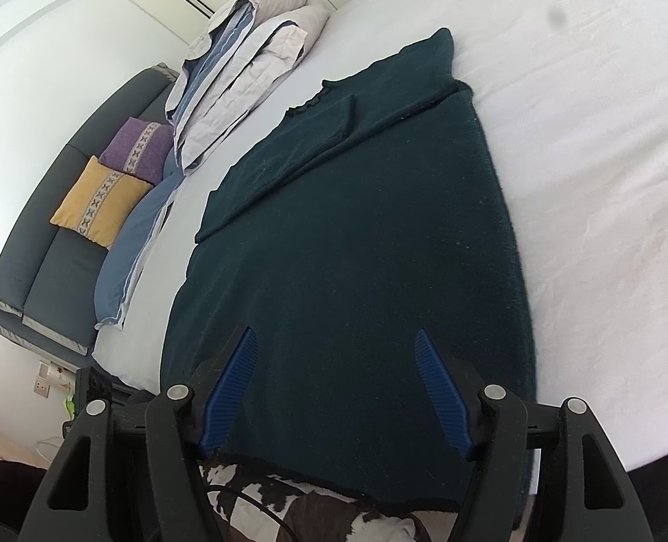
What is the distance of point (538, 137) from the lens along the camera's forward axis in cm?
17.0

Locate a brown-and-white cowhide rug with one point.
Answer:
(334,527)

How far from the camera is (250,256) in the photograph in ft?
1.151

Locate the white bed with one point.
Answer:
[613,160]

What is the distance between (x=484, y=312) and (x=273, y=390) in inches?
6.79

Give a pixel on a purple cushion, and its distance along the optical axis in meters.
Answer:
[140,148], 1.237 meters

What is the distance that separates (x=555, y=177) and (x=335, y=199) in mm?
201

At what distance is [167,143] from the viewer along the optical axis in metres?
1.334

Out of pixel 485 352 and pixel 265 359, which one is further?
pixel 265 359

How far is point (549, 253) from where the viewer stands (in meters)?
0.143

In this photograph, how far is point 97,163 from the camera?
1.128 m

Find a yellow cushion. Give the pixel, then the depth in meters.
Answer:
(99,204), 1.075 meters

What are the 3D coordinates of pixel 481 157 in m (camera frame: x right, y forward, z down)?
(0.112, 0.199, -0.085)

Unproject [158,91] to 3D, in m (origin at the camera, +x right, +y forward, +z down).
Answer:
(-1.175, 1.506, -1.172)

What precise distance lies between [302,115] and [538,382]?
0.506 m

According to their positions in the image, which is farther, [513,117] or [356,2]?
[356,2]

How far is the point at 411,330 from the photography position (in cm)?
18.0

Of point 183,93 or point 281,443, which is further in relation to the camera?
point 183,93

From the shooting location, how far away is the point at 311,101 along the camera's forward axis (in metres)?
0.467

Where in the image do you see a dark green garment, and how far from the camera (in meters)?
(369,243), 0.235 meters

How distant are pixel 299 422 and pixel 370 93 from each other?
1.252 feet

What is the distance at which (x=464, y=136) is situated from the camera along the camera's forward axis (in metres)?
0.218
